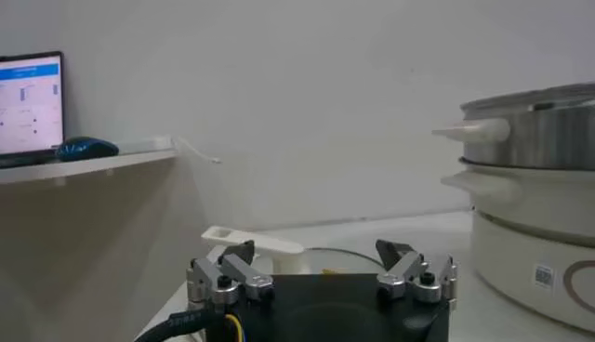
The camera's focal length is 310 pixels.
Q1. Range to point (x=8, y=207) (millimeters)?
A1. 777 millimeters from the camera.

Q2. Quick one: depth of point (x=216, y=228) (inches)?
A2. That's 17.9 inches.

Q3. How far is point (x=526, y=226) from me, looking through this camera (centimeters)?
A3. About 31.0 centimeters from the camera.

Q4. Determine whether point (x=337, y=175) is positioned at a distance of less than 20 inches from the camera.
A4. no

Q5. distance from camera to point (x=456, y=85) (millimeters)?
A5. Point (x=456, y=85) sits about 661 millimeters away.

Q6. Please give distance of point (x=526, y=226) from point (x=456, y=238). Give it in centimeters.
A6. I get 25.1 centimeters.

